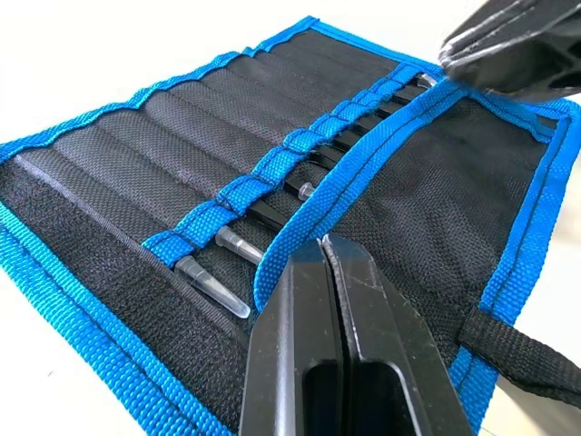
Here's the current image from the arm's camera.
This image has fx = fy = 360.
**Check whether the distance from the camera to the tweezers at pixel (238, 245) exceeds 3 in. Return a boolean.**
true

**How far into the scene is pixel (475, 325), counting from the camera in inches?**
roughly 3.8 in

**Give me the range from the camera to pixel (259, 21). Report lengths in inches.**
roughly 9.3 in

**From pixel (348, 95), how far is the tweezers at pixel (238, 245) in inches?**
roughly 4.3 in

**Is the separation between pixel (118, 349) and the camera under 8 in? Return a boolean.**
true

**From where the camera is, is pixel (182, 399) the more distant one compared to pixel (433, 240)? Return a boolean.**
false

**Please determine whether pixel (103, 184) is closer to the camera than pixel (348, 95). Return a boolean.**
true

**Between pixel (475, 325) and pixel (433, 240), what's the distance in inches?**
roughly 1.2 in

